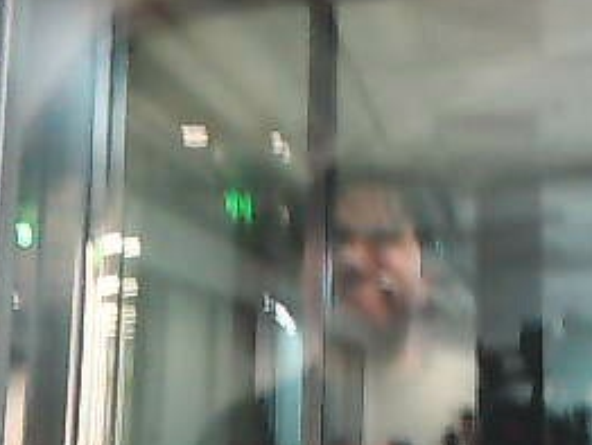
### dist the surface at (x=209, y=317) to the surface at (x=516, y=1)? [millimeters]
1214 millimeters

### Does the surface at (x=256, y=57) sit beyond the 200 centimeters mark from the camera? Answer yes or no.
Yes

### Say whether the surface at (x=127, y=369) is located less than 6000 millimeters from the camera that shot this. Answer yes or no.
Yes

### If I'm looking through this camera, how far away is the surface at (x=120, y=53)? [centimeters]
311.4 centimeters

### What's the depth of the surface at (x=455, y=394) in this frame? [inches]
105.0 inches

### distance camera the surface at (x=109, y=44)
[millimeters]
3123 millimeters

